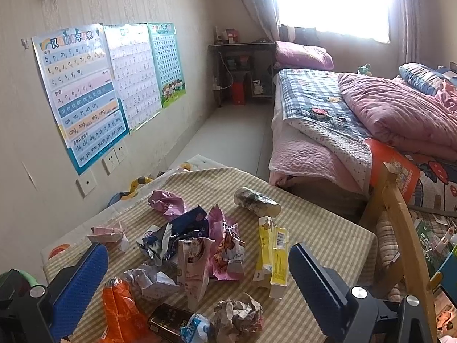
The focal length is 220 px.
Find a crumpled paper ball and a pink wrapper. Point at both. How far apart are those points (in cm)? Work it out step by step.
Crumpled paper ball: at (238, 314), depth: about 23.1 cm
Pink wrapper: at (168, 202), depth: about 49.3 cm
Difference across the image: about 16.3 cm
Depth difference = 49.3 - 23.1 = 26.2 cm
Distance = sqrt(difference across the image^2 + depth difference^2) = sqrt(16.3^2 + 26.2^2) = 30.9 cm
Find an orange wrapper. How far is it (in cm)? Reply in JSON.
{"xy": [120, 316], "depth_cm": 26.5}
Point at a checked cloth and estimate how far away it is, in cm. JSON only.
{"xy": [318, 229], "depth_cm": 39.0}
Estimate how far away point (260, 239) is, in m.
0.34
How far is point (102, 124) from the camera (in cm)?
91.2
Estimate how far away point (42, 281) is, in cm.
63.2
